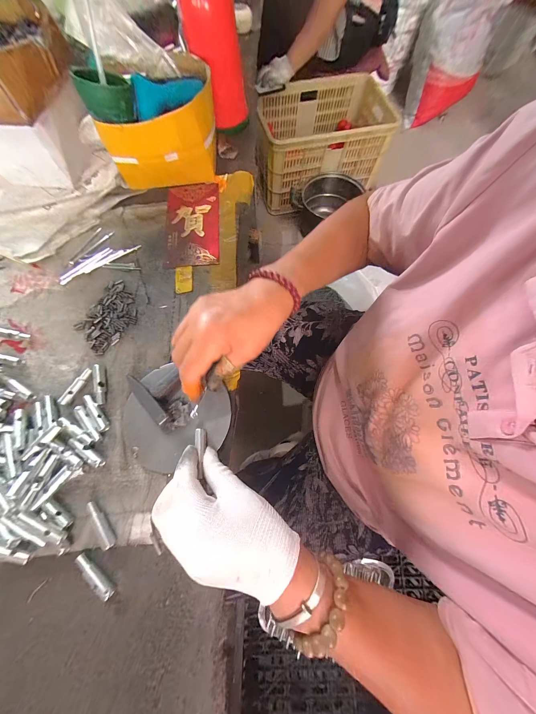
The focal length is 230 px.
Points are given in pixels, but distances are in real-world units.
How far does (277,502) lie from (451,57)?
2160 mm

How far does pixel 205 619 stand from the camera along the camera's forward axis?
0.749ft

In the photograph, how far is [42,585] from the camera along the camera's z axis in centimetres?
24.0

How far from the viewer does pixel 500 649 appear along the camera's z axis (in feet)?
0.559

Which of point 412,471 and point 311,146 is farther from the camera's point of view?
point 311,146

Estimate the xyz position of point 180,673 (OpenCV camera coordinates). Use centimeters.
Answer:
(-8.2, 29.7, 21.7)

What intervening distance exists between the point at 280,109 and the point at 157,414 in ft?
4.913

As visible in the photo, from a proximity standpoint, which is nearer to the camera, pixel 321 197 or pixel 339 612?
pixel 339 612

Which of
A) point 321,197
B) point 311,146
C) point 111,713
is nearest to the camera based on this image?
point 111,713

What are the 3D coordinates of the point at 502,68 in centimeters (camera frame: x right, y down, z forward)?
(147.8, -182.6, 146.6)

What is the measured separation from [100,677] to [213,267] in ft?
1.522

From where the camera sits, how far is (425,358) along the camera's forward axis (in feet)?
0.744

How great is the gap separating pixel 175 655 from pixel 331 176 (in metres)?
1.404

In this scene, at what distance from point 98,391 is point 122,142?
0.359 meters

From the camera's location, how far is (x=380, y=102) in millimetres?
1469

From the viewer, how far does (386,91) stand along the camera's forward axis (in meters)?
1.423

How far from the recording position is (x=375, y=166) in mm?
1037

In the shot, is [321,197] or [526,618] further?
[321,197]

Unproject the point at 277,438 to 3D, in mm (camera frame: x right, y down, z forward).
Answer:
(33, 301, 856)

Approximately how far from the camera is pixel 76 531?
9.94 inches

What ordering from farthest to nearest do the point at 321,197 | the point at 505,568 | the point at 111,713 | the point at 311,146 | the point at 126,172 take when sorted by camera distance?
the point at 321,197
the point at 311,146
the point at 126,172
the point at 111,713
the point at 505,568

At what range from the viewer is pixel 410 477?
0.228m

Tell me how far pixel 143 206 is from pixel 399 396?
0.492 m
